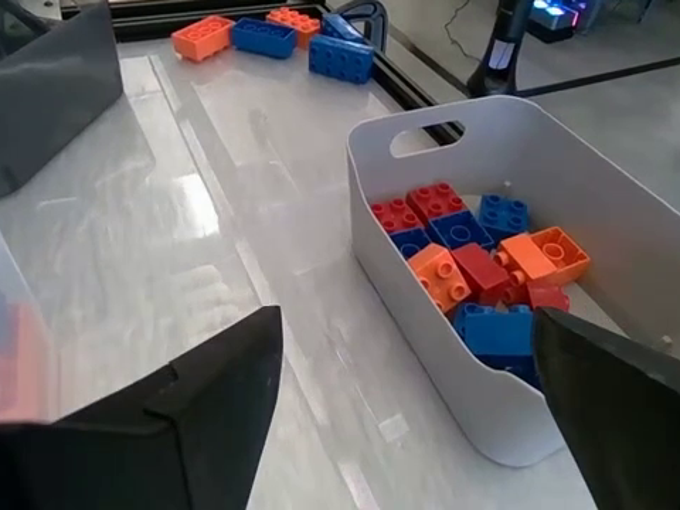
First claim: the small blue block at (261, 37) is closer to the camera than the blue square block at (455, 231). Second claim: the blue square block at (455, 231) is closer to the camera than the small blue block at (261, 37). Which should be rejected, the first claim or the second claim?
=> the first claim
If the blue brick at (339, 57) and the blue square block at (455, 231) were lined up directly in front of the lens without changing how far each is from it, which would be at least partly hidden, the blue brick at (339, 57) or the blue square block at (455, 231)?
=> the blue brick
Looking at a see-through print of this image from the printed side, is the blue brick at (339, 57) to the left or right of the blue square block at (455, 231)?
=> left
Suppose you tipped the photo onto its side so its top edge faced right. Which of the blue square block at (455, 231) or the small blue block at (261, 37) would sit nearer the left edge?
=> the blue square block
To crop away whatever lies beyond the small blue block at (261, 37), on the side opposite the blue square block at (455, 231), which edge of the image would you trim, right or left?
=> left
